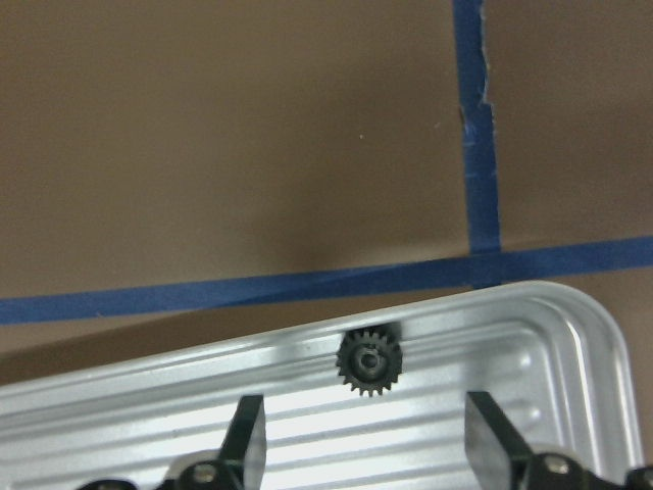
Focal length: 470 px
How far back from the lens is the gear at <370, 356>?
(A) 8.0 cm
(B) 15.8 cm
B
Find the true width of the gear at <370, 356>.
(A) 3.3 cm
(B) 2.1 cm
B
